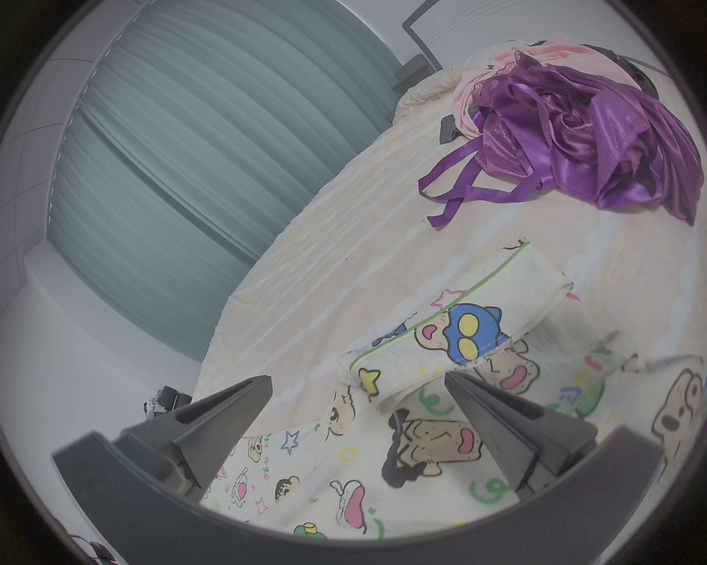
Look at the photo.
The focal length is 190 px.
**Question:** Need the closer of the spot at pixel 283,285 and the spot at pixel 323,305 to the camera. Answer in a sentence.
**Answer:** Comparing the spot at pixel 283,285 and the spot at pixel 323,305, the smaller distance from the camera belongs to the spot at pixel 323,305.

**Question:** Going by depth from the camera, is the spot at pixel 229,215 the nearer one relative to the spot at pixel 331,311?
**Answer:** nope

**Question:** How far does the camera sit from the spot at pixel 308,394? Measure in cm. Answer in a sentence.
**Answer:** Looking through the camera, the spot at pixel 308,394 is about 17.6 cm away.

**Question:** Of the spot at pixel 349,233 and the spot at pixel 440,285, is the latter farther from the camera?
**Answer:** nope

